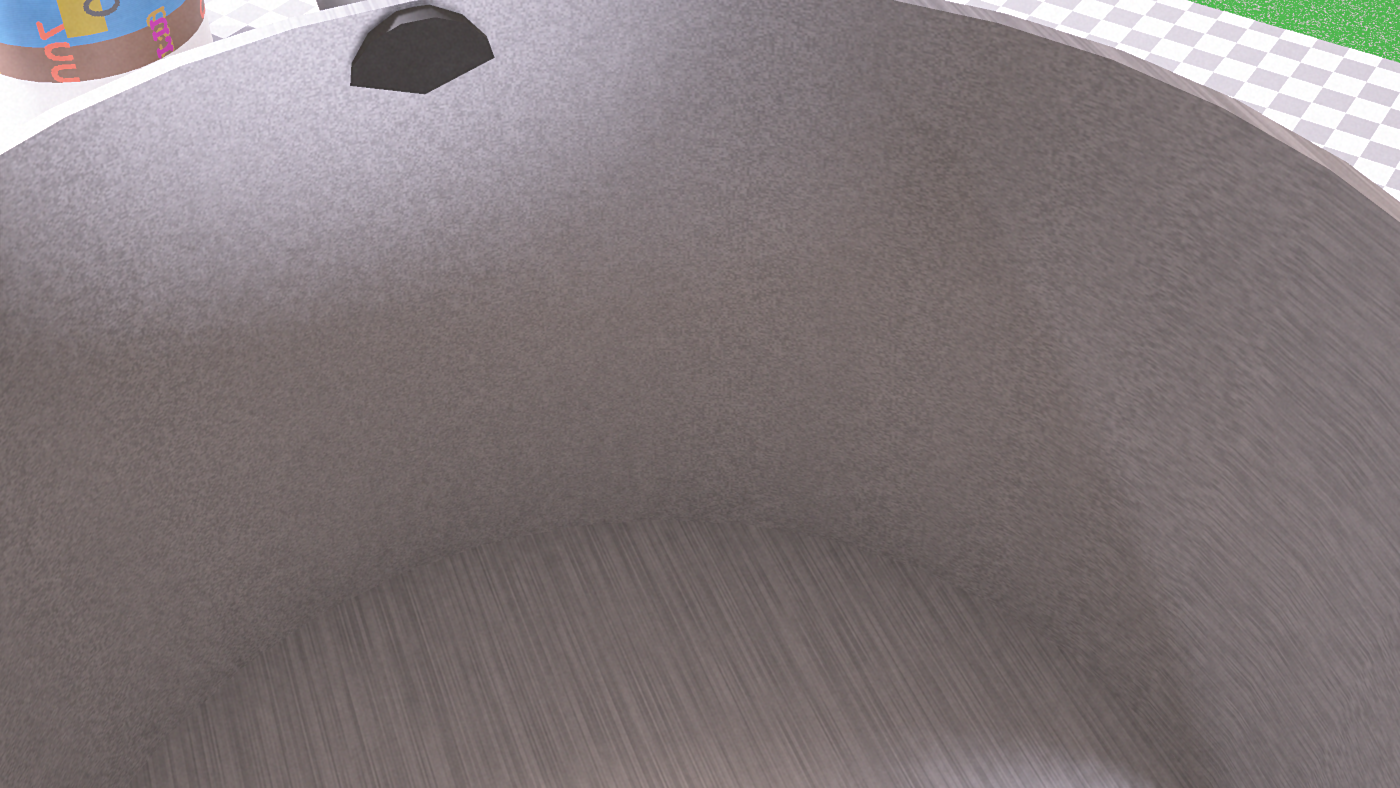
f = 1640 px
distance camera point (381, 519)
Looks like 11.4 inches.

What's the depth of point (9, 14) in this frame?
Roughly 15.2 inches from the viewpoint.

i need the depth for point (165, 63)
8.6 inches, roughly.

